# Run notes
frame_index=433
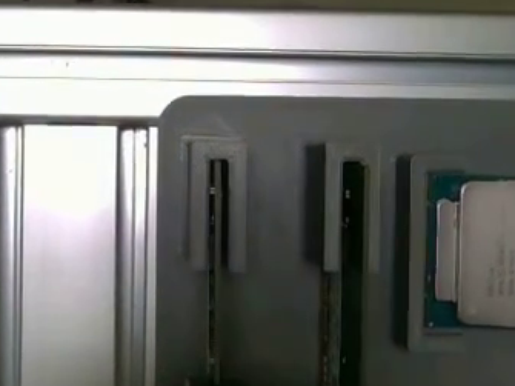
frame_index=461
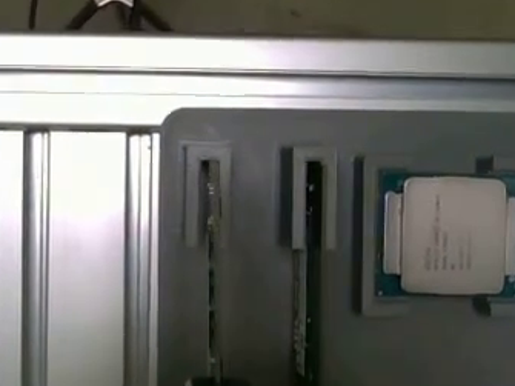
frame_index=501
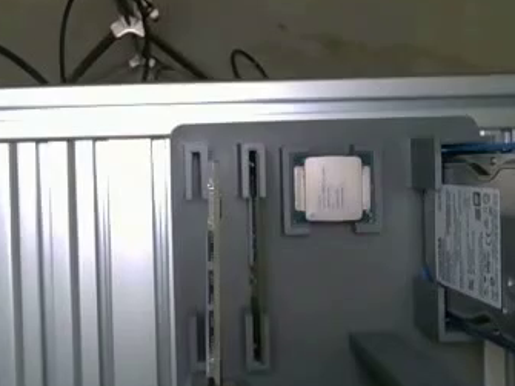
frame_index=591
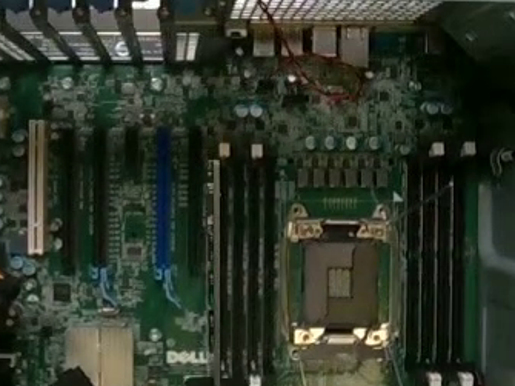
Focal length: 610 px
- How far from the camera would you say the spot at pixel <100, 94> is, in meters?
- 0.387 m
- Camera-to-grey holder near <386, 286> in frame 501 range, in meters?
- 0.424 m
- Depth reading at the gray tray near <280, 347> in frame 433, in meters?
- 0.190 m
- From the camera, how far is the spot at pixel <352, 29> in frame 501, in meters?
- 1.293 m
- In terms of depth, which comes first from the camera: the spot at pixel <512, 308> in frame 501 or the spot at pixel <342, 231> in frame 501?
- the spot at pixel <512, 308> in frame 501
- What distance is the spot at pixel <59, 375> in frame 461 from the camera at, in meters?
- 0.229 m
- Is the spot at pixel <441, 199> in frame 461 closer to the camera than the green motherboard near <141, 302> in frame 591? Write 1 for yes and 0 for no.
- 1
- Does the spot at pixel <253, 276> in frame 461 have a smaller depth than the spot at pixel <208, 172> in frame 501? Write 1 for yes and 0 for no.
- 1
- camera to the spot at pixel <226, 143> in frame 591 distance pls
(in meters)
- 0.381 m
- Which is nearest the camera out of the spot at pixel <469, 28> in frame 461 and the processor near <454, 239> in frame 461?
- the processor near <454, 239> in frame 461
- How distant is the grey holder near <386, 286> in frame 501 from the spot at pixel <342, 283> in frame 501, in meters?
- 0.030 m
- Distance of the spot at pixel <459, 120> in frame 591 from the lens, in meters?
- 0.420 m
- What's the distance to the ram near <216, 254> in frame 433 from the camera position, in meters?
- 0.167 m
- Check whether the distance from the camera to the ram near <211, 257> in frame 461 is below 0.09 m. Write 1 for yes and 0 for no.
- 0
